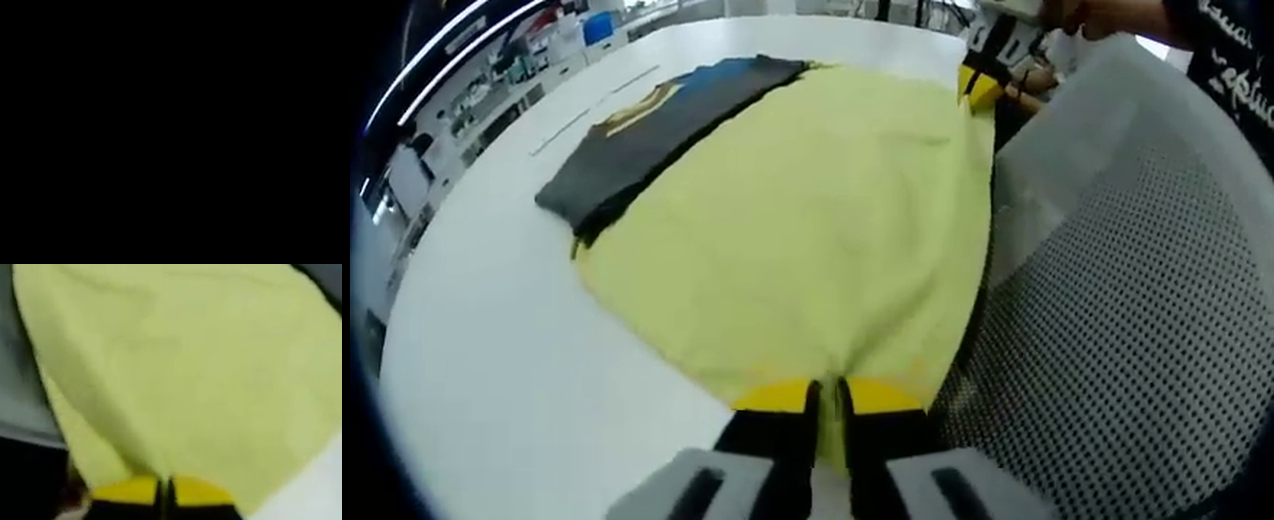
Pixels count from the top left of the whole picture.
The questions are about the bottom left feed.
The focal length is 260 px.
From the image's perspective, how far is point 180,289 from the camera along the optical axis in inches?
7.21

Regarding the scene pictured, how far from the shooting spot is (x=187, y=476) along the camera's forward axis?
11.7 centimetres

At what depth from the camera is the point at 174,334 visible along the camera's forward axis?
0.162 meters

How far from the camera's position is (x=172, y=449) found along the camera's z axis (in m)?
0.128

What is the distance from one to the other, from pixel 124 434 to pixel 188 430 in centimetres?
3.3

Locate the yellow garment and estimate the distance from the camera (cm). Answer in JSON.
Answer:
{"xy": [185, 333], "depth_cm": 16.3}

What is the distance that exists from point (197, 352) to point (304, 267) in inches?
5.93

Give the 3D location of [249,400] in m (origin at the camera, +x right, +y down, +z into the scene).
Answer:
(0.045, 0.006, 0.143)

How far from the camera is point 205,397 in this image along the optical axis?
14.2 cm

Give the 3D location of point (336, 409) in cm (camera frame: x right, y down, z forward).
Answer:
(10.5, 1.4, 14.0)

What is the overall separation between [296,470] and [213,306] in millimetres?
122

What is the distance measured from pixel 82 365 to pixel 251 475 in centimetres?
11.4

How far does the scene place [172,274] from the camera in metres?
0.191

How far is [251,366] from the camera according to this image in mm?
153

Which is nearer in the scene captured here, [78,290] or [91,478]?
[91,478]

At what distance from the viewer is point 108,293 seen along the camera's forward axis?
18.1cm

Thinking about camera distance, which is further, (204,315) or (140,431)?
(204,315)

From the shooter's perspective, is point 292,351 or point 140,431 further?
point 292,351
